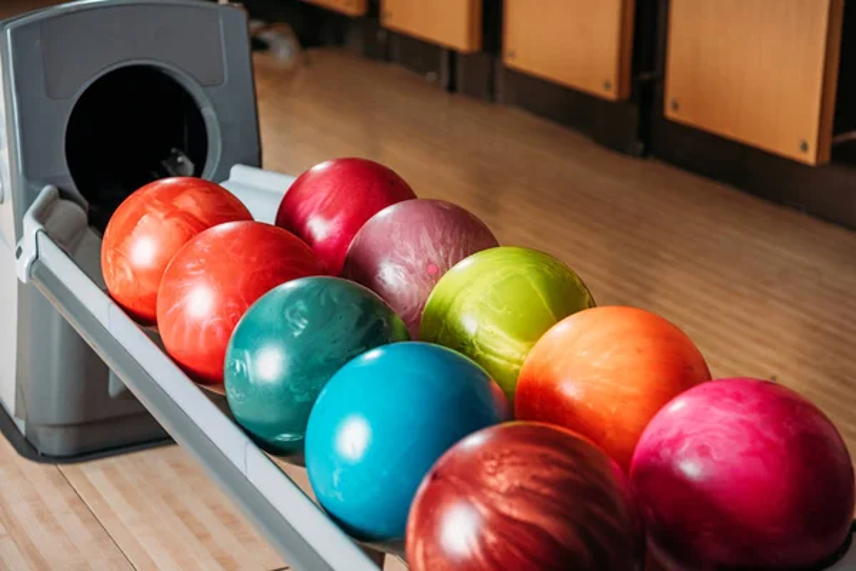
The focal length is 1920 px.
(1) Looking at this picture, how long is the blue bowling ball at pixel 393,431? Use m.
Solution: 0.22 metres.
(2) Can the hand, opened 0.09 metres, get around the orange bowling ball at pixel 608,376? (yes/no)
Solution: No.
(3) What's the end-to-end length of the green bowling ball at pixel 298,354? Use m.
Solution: 0.22 metres.
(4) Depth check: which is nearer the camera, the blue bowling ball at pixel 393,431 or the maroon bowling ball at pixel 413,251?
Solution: The blue bowling ball.
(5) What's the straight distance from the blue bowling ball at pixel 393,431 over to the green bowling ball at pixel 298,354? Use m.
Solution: 0.24 metres.
